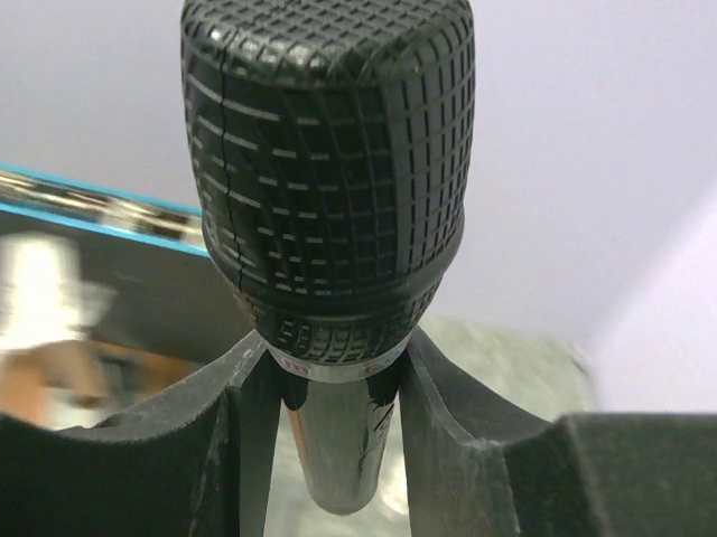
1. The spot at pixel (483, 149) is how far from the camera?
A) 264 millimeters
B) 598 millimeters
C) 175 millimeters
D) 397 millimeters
B
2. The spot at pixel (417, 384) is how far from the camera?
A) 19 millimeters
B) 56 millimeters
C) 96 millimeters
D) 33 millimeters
C
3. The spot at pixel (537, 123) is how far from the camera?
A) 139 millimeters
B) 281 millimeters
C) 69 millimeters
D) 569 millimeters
D
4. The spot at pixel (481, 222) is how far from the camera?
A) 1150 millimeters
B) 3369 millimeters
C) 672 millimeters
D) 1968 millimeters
C
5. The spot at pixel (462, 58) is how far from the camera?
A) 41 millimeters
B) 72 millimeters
B
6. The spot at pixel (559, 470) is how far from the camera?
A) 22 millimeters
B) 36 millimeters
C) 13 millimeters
B
